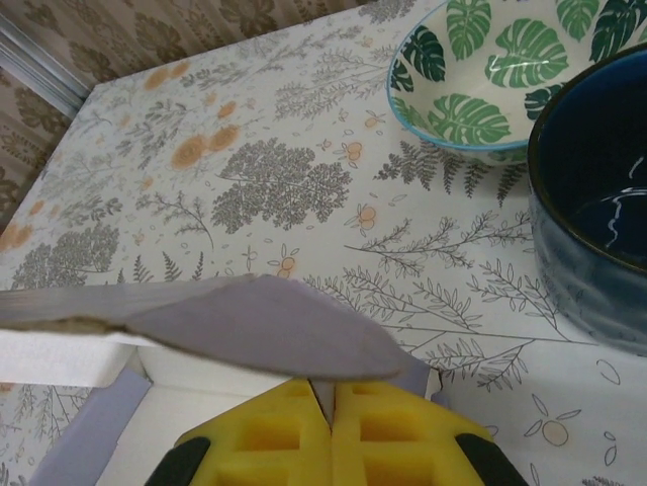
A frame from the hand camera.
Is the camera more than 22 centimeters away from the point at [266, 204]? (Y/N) Y
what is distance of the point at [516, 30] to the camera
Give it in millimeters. 231
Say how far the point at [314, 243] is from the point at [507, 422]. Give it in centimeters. 14.8
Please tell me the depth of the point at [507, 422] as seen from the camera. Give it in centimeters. 17.0
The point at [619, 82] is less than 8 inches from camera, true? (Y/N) Y
